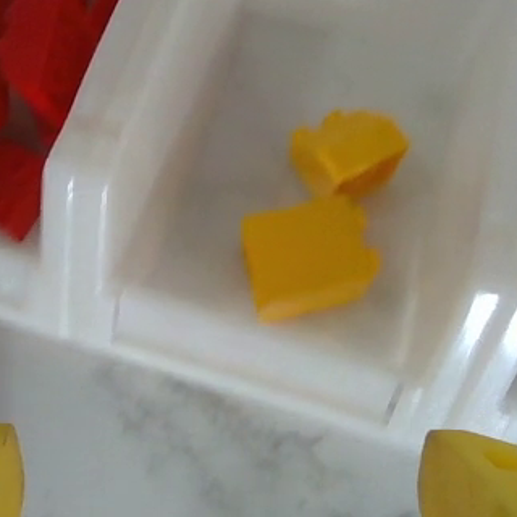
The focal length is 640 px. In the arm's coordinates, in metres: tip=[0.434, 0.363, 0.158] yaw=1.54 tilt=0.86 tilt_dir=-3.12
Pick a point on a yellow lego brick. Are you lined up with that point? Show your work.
Yellow lego brick: pixel (309, 259)
Spot straight below the gripper: (247, 486)
Offset right in the image ≈ 0.023 m
Offset up in the image ≈ 0.070 m
Image right, in the arm's axes = (cos(yaw), sin(yaw)) = (cos(1.54), sin(1.54)) = (0.031, 1.000)
Image up, in the arm's axes = (-sin(yaw), cos(yaw)) = (-1.000, 0.031)
Move = offset right × image right + offset up × image up = 0.023 × (0.031, 1.000) + 0.070 × (-1.000, 0.031) = (-0.069, 0.025) m
Target = tip + move = (0.434, 0.363) + (-0.069, 0.025) = (0.365, 0.388) m
Length of the move = √((-0.069)² + 0.025²) = 0.073 m
Lined up (within 0.02 m)? 0.073 ≥ 0.02, so no
